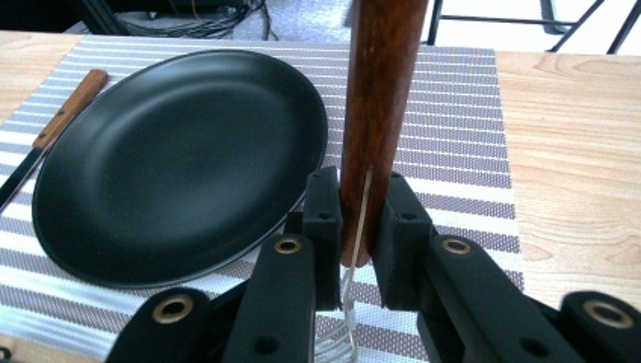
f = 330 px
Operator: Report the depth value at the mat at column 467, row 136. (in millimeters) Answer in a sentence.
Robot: Its depth is about 243 mm.
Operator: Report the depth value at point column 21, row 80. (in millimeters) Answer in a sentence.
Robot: Its depth is about 354 mm.
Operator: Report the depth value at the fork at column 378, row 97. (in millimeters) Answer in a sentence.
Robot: Its depth is about 63 mm.
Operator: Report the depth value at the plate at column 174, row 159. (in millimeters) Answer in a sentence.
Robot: Its depth is about 254 mm.
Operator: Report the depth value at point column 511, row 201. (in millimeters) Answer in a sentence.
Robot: Its depth is about 211 mm.
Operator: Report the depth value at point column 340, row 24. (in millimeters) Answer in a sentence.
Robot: Its depth is about 1353 mm.
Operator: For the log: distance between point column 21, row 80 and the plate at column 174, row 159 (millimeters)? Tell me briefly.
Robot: Around 251 mm, point to point.
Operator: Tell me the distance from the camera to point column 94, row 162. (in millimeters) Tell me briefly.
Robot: Estimated at 257 mm.
